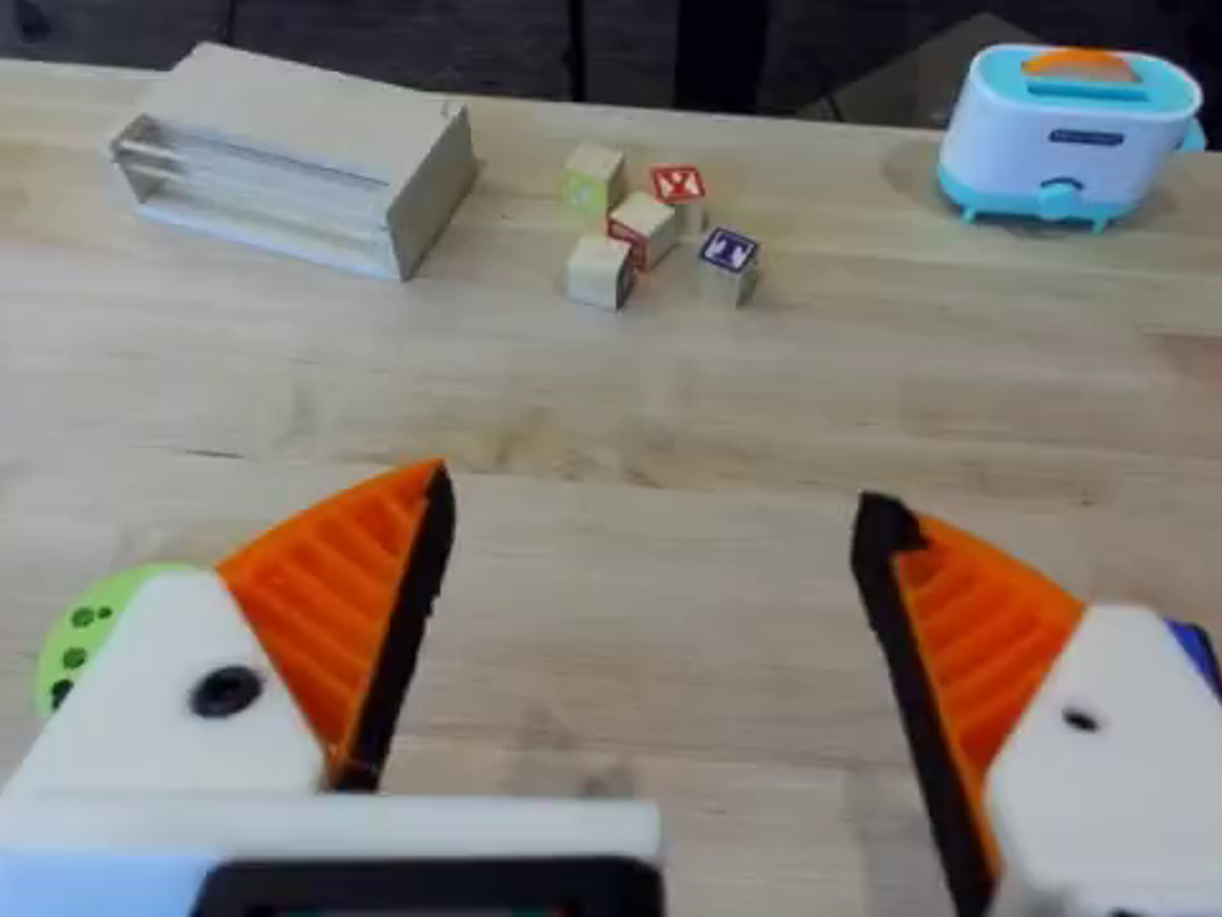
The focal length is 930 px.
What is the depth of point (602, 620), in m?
0.44
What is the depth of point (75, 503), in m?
0.47
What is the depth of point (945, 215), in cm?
61.2
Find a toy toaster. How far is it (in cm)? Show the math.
Pixel: (1073, 118)
Endpoints: (1065, 220), (1079, 50)
Apparent size = √((1079 - 1065)² + (220 - 50)²) = 171 px
True size ≈ 9.9 cm
Distance from the camera = focal length × true size / apparent size = 930 × 9.9 / 171 = 53.8 cm
